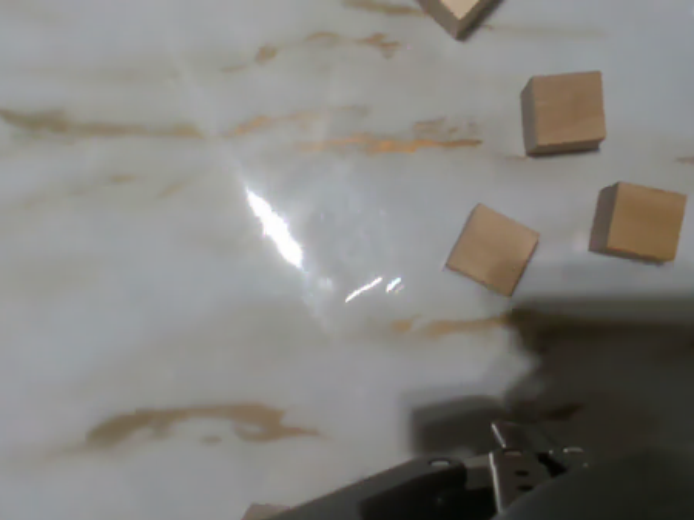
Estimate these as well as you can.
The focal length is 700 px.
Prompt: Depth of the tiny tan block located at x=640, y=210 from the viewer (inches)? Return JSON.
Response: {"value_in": 12.0}

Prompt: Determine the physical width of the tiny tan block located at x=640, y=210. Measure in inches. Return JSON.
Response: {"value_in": 1.5}

